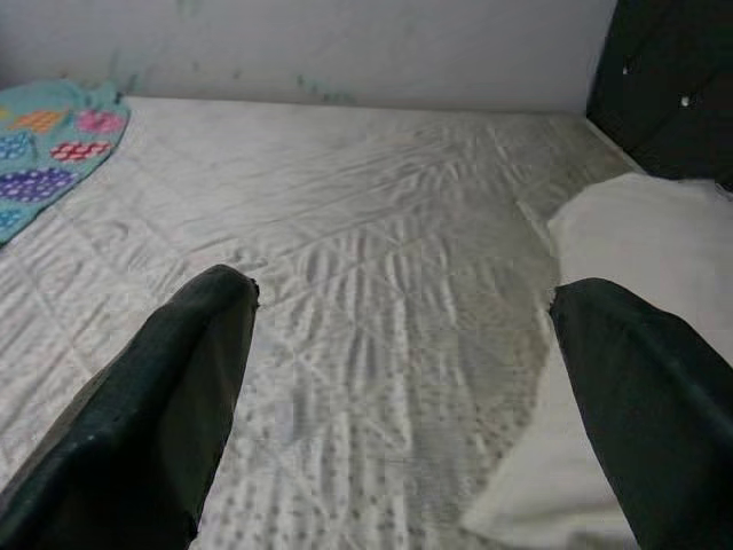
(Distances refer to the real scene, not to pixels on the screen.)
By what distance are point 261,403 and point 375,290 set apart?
24.6 cm

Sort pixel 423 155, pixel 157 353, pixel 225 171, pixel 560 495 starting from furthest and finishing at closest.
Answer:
pixel 423 155
pixel 225 171
pixel 560 495
pixel 157 353

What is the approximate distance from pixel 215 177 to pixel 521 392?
738 mm

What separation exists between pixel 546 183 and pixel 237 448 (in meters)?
0.835

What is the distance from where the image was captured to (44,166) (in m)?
0.983

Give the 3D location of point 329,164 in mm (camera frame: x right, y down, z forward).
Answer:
(-85, -241, 1052)

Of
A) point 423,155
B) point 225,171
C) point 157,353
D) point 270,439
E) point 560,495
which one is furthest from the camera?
point 423,155

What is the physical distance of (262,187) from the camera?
94.8 cm

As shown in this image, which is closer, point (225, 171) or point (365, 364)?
point (365, 364)

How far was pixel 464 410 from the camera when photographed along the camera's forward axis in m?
0.532

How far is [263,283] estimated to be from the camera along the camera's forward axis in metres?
0.702

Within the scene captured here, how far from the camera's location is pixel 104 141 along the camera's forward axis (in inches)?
43.54

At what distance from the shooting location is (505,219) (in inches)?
34.95

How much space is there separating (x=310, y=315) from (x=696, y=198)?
562 mm

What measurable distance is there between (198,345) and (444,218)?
2.738ft

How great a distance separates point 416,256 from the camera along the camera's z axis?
0.775m

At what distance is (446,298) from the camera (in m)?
0.691

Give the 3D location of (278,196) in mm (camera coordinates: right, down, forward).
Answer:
(-173, -148, 919)

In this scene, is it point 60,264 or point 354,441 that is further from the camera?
point 60,264

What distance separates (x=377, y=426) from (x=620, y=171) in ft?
2.939

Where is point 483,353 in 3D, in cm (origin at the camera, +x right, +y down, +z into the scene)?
(15.2, 10.6, 60.7)

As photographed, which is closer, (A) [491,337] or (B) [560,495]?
(B) [560,495]

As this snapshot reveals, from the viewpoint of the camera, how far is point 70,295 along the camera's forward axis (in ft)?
2.185
